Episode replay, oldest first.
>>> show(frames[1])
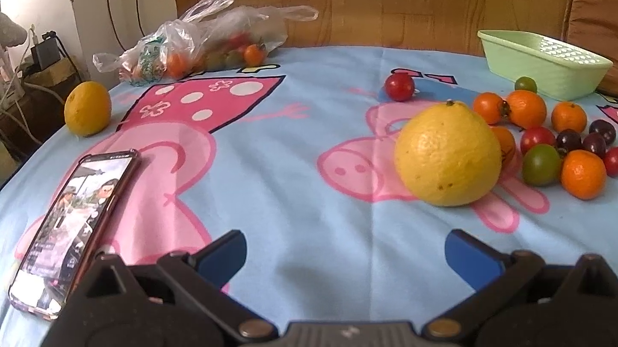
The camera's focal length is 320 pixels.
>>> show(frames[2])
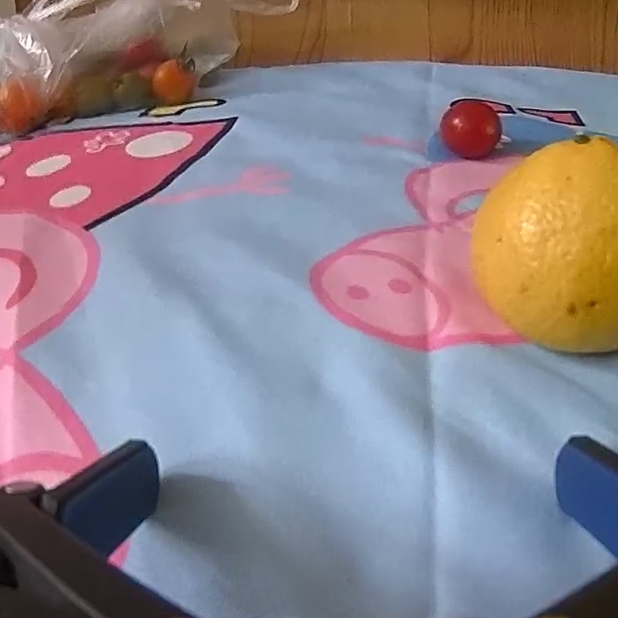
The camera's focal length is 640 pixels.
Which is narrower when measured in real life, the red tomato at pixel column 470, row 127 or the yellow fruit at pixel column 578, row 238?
red tomato

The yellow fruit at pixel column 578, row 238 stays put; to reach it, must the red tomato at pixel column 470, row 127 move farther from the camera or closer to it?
closer

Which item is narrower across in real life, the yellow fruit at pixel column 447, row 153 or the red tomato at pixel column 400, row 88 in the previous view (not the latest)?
red tomato

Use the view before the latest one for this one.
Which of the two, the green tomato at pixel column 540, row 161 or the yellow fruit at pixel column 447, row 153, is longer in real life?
yellow fruit

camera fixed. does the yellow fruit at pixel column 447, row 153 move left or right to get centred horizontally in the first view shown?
left

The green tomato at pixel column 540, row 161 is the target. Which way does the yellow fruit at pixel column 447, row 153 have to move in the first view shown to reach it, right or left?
right

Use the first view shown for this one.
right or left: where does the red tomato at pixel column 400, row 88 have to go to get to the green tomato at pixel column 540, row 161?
right

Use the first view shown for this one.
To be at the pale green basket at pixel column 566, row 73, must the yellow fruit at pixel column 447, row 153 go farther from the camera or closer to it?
farther

